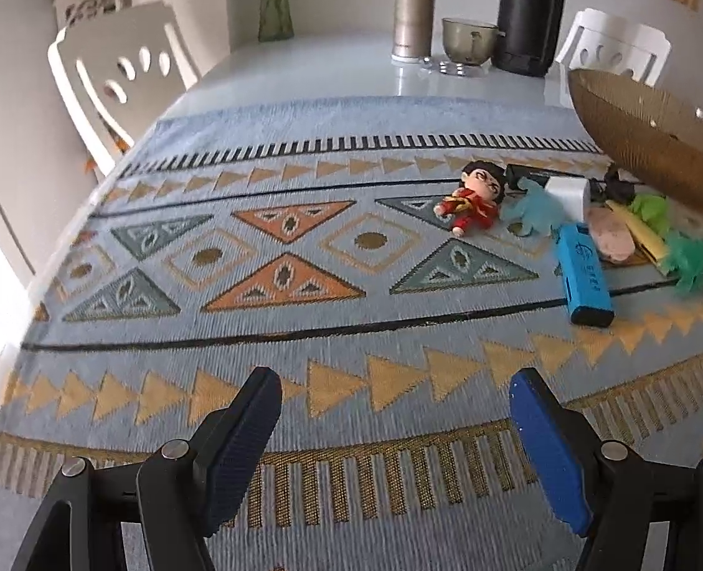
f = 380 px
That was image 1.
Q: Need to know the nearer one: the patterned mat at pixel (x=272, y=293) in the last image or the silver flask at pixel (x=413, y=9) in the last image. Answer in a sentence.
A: That would be the patterned mat.
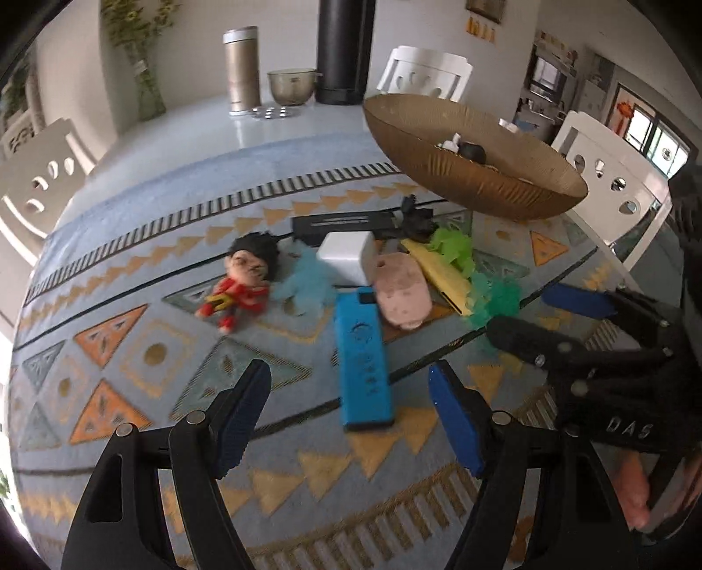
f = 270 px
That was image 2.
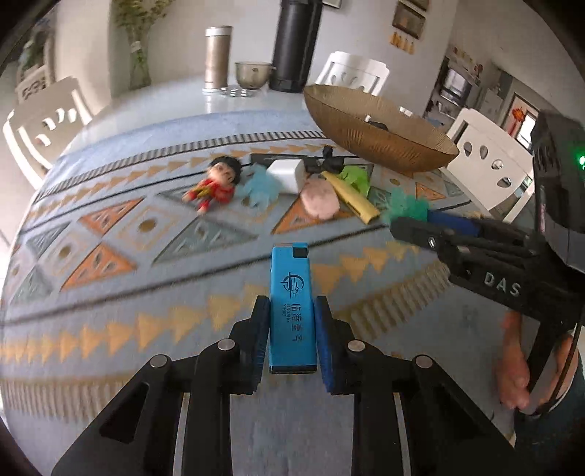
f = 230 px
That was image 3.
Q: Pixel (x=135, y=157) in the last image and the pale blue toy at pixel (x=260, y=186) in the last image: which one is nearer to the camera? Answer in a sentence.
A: The pale blue toy at pixel (x=260, y=186) in the last image is nearer the lens.
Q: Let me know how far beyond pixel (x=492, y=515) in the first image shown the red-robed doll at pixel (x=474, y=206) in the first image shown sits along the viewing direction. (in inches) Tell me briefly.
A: Estimated 4.3 inches.
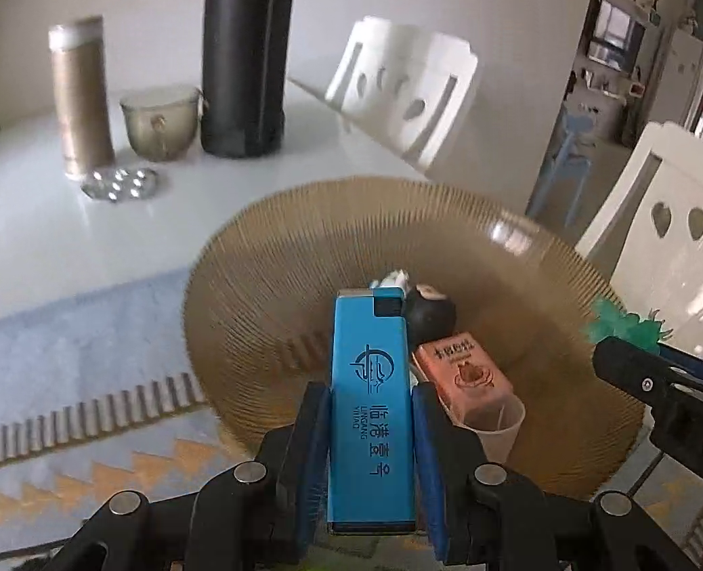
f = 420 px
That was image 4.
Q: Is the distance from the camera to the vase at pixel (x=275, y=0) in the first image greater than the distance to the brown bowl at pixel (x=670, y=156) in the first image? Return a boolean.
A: True
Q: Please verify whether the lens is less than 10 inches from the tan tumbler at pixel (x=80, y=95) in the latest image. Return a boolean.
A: False
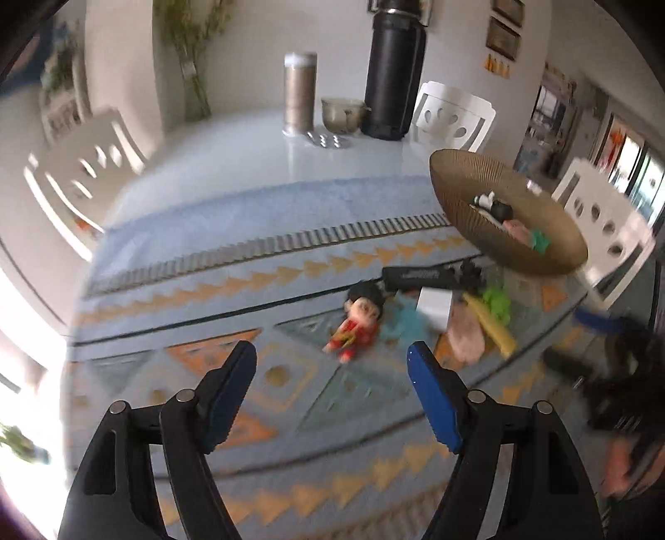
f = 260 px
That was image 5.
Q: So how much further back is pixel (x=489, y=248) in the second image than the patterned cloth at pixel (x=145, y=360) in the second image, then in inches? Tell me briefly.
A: Close to 3.1 inches.
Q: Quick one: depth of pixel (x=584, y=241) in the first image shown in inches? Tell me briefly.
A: About 8.0 inches.
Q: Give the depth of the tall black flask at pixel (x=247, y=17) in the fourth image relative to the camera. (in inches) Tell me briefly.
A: Approximately 14.4 inches.
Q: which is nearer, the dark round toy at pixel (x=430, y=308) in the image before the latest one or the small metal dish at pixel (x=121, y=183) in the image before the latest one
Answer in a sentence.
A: It's the dark round toy.
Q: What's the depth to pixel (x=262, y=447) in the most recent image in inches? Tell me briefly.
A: Roughly 5.5 inches from the viewpoint.
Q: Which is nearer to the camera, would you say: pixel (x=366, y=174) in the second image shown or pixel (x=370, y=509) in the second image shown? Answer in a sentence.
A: That would be pixel (x=370, y=509) in the second image shown.
